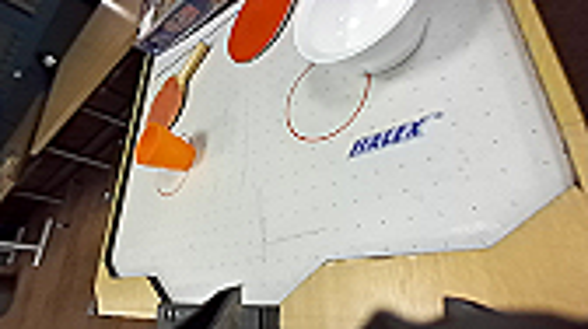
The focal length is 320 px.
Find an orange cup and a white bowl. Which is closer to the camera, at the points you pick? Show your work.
Orange cup: pixel (162, 152), depth ≈ 51.2 cm
White bowl: pixel (362, 33), depth ≈ 35.8 cm
Compare the depths: 35.8 < 51.2
Answer: white bowl
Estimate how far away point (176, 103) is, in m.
0.650
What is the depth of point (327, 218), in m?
0.316
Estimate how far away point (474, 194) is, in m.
0.237
